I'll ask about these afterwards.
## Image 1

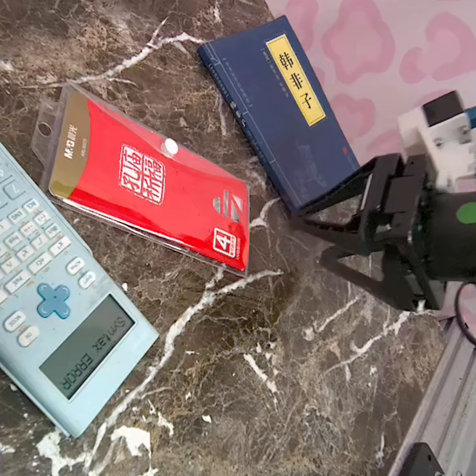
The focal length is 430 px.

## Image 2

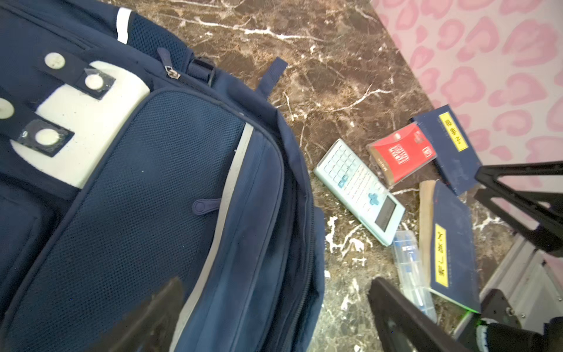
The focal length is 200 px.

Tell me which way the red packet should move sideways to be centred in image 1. right
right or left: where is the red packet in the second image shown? right
